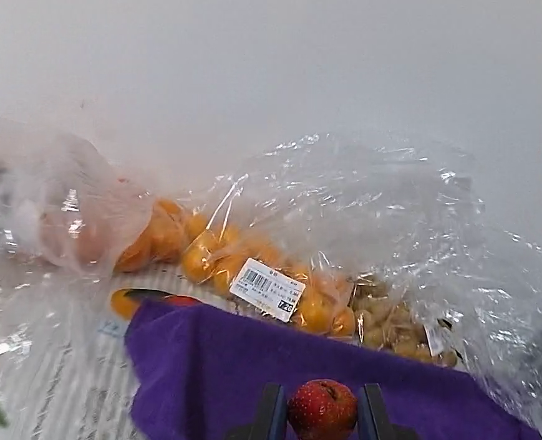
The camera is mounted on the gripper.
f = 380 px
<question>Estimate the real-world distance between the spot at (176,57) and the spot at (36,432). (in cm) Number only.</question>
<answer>33.9</answer>
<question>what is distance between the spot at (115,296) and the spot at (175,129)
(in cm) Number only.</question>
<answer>18.5</answer>
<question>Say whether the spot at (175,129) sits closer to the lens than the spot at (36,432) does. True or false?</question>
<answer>false</answer>
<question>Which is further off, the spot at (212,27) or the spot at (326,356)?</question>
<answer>spot at (212,27)</answer>
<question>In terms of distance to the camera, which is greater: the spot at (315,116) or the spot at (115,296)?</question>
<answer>spot at (315,116)</answer>
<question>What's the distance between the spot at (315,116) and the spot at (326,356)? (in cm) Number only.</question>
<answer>24.2</answer>
